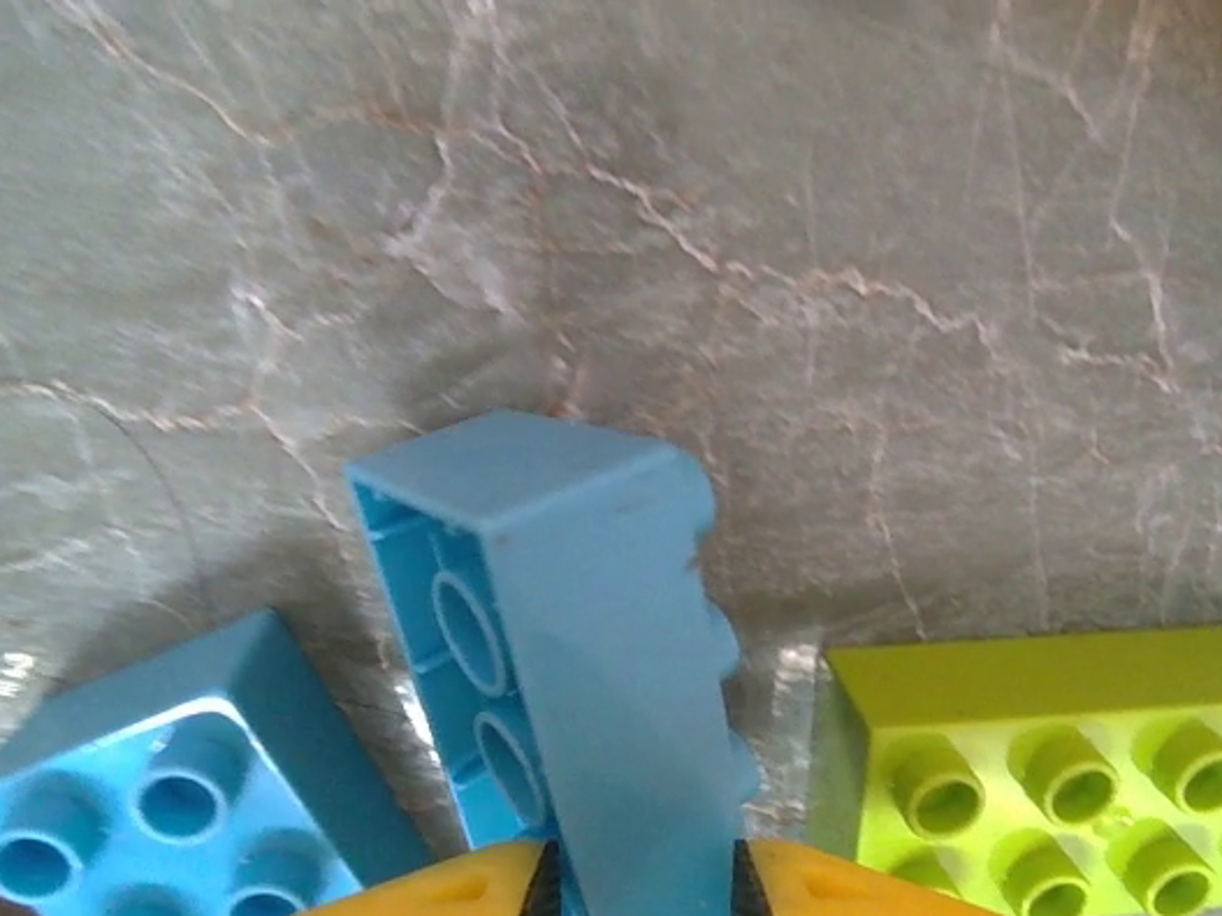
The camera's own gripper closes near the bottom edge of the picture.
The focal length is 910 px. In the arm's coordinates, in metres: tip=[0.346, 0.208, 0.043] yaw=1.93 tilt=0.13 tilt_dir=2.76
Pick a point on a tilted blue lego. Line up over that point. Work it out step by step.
Tilted blue lego: at (592, 689)
Where the gripper would land: (648, 880)
Offset right in the picture ≈ -0.005 m
Offset up in the picture ≈ 0.026 m
Picture right, in the arm's axes = (cos(yaw), sin(yaw)) = (cos(1.93), sin(1.93)) = (-0.352, 0.936)
Picture up, in the arm's axes = (-sin(yaw), cos(yaw)) = (-0.936, -0.352)
Move = offset right × picture right + offset up × picture up = -0.005 × (-0.352, 0.936) + 0.026 × (-0.936, -0.352) = (-0.023, -0.014) m
New position = tip + move = (0.346, 0.208) + (-0.023, -0.014) = (0.323, 0.194) m
Length of the move = √((-0.023)² + (-0.014)²) = 0.027 m
Lined up before the move (within 0.02 m)? 0.027 ≥ 0.02, so no
